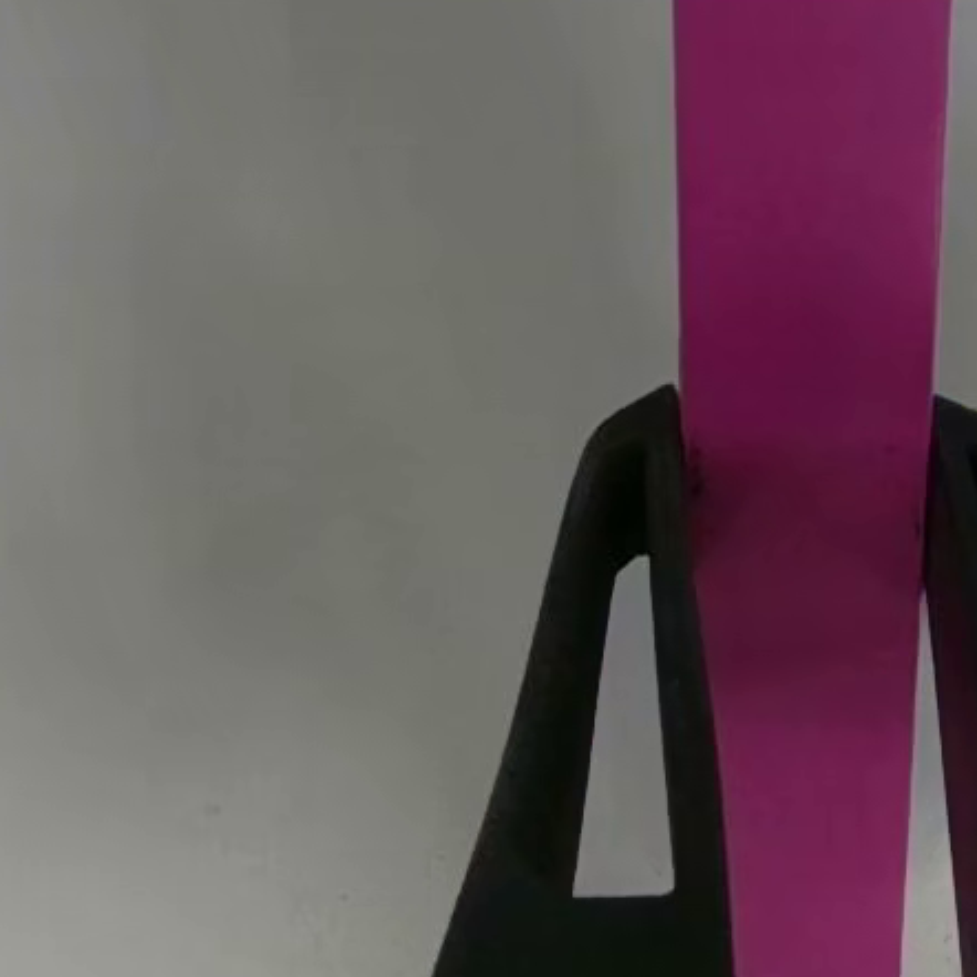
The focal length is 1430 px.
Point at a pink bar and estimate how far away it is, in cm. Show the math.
Location: (814, 164)
Edges: (681, 413), (931, 413)
Size in pixels = 931 - 681 = 250 px
Real size: about 2.0 cm
Depth = focal length * real size / size in pixels = 1430 * 2.0 / 250 = 11.4 cm
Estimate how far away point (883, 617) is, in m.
0.121
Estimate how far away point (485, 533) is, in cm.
15.3
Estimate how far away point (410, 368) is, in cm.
14.8
